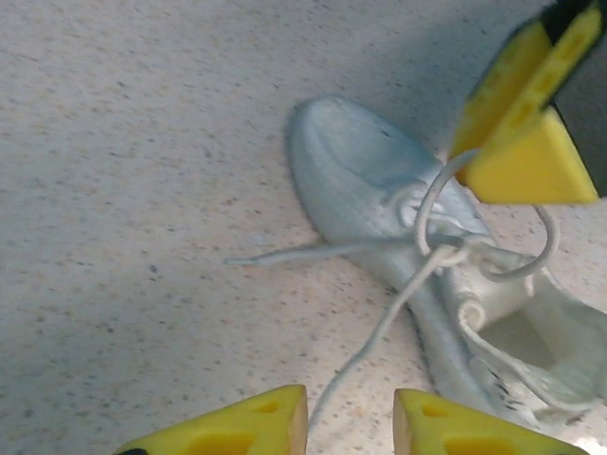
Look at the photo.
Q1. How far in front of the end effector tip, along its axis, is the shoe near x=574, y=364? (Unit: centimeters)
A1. ~7 centimeters

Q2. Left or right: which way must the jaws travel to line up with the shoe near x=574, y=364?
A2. right

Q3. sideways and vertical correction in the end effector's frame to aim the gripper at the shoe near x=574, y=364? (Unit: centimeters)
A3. right by 10 centimeters / down by 5 centimeters

